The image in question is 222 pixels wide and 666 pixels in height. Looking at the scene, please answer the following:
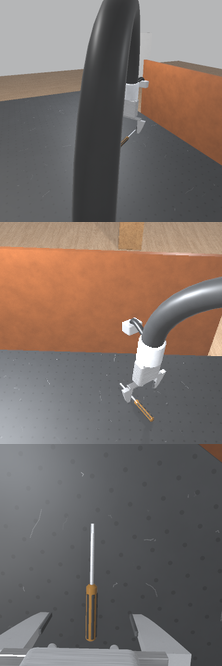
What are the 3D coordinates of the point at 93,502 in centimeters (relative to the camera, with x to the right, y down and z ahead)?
(-1.9, -5.6, 17.5)

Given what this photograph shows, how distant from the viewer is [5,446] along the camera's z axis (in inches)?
6.49

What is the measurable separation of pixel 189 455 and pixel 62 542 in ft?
0.52

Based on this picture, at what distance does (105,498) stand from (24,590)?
0.464 ft

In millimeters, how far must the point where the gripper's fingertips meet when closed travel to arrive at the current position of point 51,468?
152

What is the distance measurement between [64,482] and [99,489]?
38 millimetres

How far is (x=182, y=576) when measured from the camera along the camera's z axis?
18.9cm

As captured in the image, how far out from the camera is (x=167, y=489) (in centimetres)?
17.4

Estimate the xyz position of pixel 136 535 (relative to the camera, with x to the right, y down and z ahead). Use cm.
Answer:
(2.8, -2.1, 18.1)

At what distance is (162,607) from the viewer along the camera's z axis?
19.4cm

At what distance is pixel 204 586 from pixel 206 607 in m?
0.03

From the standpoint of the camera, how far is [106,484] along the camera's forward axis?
0.17 m

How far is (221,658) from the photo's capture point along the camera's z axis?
0.674ft

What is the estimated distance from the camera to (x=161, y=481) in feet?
0.57

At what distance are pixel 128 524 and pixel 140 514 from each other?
1.5 cm

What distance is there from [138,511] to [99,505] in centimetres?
4.2

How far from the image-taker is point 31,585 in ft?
0.62

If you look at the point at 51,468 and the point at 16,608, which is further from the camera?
the point at 16,608

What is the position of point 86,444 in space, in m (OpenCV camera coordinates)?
(-0.025, -0.112, 0.166)

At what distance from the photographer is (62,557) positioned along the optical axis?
0.18 m

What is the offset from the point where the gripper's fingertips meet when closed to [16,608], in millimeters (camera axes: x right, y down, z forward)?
(-96, 12, 47)
